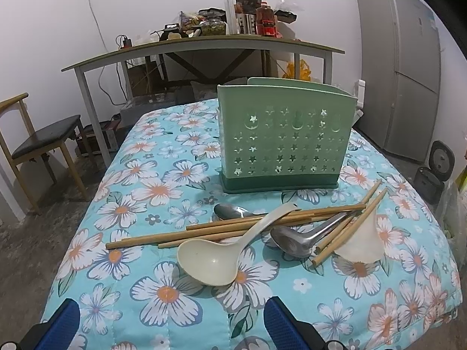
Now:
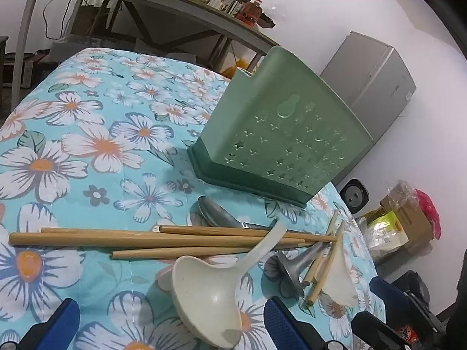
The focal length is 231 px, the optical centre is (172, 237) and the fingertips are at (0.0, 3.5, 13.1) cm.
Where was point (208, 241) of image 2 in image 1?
[217, 229]
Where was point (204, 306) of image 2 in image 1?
[203, 264]
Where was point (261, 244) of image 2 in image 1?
[257, 224]
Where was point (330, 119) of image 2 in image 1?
[297, 107]
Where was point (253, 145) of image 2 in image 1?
[248, 156]
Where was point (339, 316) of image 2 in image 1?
[362, 275]
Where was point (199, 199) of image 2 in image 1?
[215, 206]
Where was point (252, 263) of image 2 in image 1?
[250, 238]
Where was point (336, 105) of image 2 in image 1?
[295, 93]
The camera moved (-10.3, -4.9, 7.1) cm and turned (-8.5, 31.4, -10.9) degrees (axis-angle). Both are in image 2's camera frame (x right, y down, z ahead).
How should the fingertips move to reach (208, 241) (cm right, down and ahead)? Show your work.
Same point in image 1: (217, 229)
Lens distortion: small
Corrected for the turn = (217, 229) rotated by (8.5, -31.4, 10.9) degrees = (91, 189)
Parallax in x = 91 - 208 = -117 px
Pixels from centre = 91 - 172 = -81 px
Depth = (focal length * move right - pixels from centre * move ahead) / parallax = (231 * (-10.3) - (-81) * 7.1) / (-117) = (-2379.3 - (-575.1)) / (-117) = -1804.2 / (-117) = 15.4 cm
Right of the camera = (x - centre x) * depth / focal length = (208 - 172) * 15.4 / 231 = 2.4 cm
Down from the camera = (y - centre y) * depth / focal length = (241 - 237) * 15.4 / 231 = 0.3 cm
Offset = (right, down, depth) - fingertips = (2.4, 0.3, 15.4) - (0.0, 3.5, 13.1) = (2.4, -3.2, 2.3) cm
Is that point where the fingertips would close? no
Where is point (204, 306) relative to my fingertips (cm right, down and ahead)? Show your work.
Same point in image 1: (203, 264)
Lens distortion: small
Corrected for the turn = (203, 264) rotated by (8.5, -31.4, 10.9) degrees = (68, 223)
Parallax in x = 68 - 204 = -136 px
Pixels from centre = 68 - 172 = -104 px
Depth = (focal length * move right - pixels from centre * move ahead) / parallax = (231 * (-10.3) - (-104) * 7.1) / (-136) = (-2379.3 - (-738.4)) / (-136) = -1640.9 / (-136) = 12.1 cm
Right of the camera: about 1.8 cm
Down from the camera: about 3.8 cm
Offset = (right, down, depth) - fingertips = (1.8, 3.8, 12.1) - (0.0, 3.5, 13.1) = (1.8, 0.3, -1.0) cm
Is that point where the fingertips would close? yes
